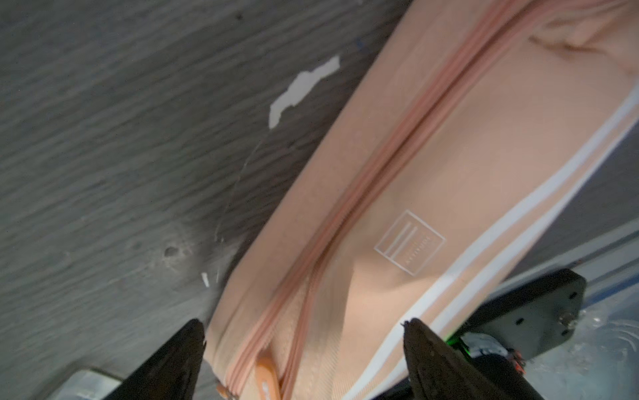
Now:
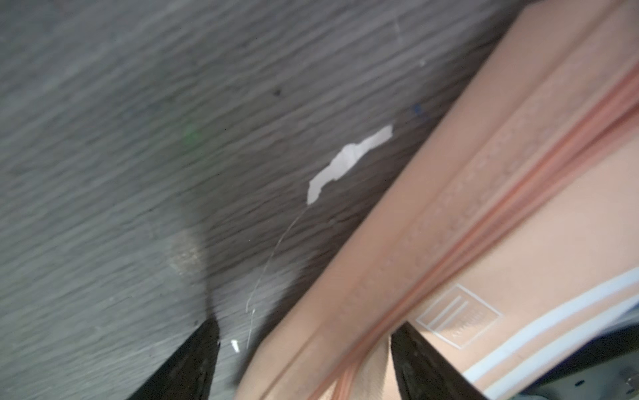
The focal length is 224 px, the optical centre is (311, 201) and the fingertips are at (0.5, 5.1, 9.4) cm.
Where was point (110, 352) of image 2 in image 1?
[79, 283]
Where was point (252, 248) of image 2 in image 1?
[220, 171]
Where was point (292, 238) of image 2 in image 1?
[257, 162]
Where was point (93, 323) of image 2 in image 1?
[63, 248]
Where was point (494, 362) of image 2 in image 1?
[443, 287]
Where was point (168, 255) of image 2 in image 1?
[140, 174]
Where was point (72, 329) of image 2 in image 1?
[41, 253]
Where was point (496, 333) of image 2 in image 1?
[441, 257]
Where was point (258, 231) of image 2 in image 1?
[224, 153]
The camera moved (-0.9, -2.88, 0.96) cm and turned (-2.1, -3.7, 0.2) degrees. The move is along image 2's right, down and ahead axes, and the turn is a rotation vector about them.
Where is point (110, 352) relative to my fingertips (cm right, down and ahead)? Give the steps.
Same point in image 1: (79, 283)
Lens distortion: small
Without the rotation = (79, 283) rotated by (2.1, 3.7, -0.2) degrees = (110, 270)
Parallax in y = 270 - 352 = -82 px
Pixels from centre = 270 - 201 = 69 px
Depth = (focal length * move down - pixels from centre * move ahead) / parallax = (224 * (-2.88) - 69 * 0.96) / (-82) = (-645.12 - 66.24) / (-82) = -711.36 / (-82) = 8.7 cm
Right of the camera: about -7.8 cm
Down from the camera: about 5.5 cm
From the fingertips = (right, down, depth) - fingertips = (-7.8, 5.5, 8.7) - (0.5, 5.1, 9.4) = (-8.3, 0.4, -0.7) cm
If I closed now, would that point be between the fingertips? no
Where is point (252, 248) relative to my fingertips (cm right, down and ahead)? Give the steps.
Same point in image 1: (220, 171)
Lens distortion: small
Without the rotation = (220, 171) rotated by (2.1, 3.7, -0.2) degrees = (236, 164)
Parallax in y = 164 - 248 = -84 px
Pixels from centre = 164 - 201 = -37 px
Depth = (focal length * move down - pixels from centre * move ahead) / parallax = (224 * (-2.88) - (-37) * 0.96) / (-84) = (-645.12 - (-35.52)) / (-84) = -609.6 / (-84) = 7.3 cm
Right of the camera = (x - centre x) * depth / focal length = (252 - 311) * 7.3 / 224 = -1.9 cm
Down from the camera = (y - centre y) * depth / focal length = (248 - 201) * 7.3 / 224 = 1.5 cm
From the fingertips = (right, down, depth) - fingertips = (-1.9, 1.5, 7.3) - (0.5, 5.1, 9.4) = (-2.4, -3.6, -2.1) cm
If I closed now, would that point be between the fingertips? no
